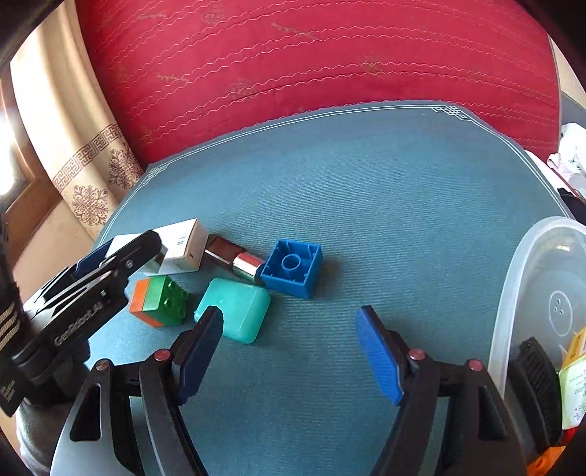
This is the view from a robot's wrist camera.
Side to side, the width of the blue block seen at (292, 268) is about 4 cm.
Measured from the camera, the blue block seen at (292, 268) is 15 cm away.
